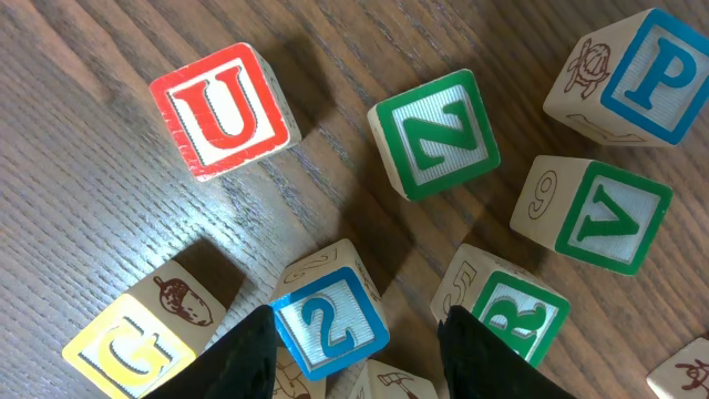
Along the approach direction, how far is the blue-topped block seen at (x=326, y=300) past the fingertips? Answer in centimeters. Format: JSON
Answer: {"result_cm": 1.4}
